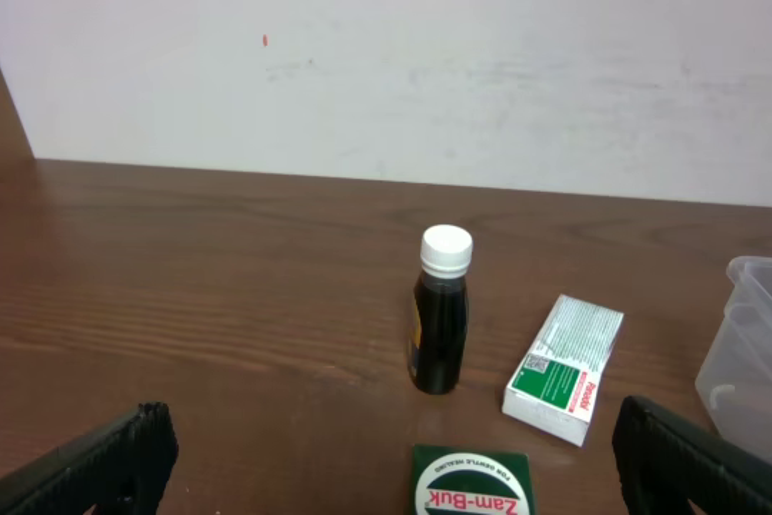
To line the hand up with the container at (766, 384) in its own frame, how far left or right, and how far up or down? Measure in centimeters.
In the gripper frame, pointing the fingers straight at the container at (766, 384) calls for a shift of 21.1 centimeters right and 10.0 centimeters down.
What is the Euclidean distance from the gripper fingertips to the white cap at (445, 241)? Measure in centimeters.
18.0 centimeters.
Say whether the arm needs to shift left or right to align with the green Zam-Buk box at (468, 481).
Right, that's it.
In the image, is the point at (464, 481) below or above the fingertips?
In the image, the point at (464, 481) is below the fingertips.
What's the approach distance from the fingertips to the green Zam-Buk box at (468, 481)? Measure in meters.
0.091 meters more.
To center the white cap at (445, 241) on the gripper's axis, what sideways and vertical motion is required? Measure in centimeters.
Move the gripper 3.6 centimeters right and 3.6 centimeters down.
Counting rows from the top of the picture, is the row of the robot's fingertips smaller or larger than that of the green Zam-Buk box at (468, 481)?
The row number is smaller for the robot's fingertips.
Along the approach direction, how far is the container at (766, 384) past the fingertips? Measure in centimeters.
It's 12.6 centimeters.
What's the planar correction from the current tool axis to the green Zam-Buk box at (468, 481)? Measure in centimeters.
Go 4.4 centimeters right and 13.3 centimeters down.
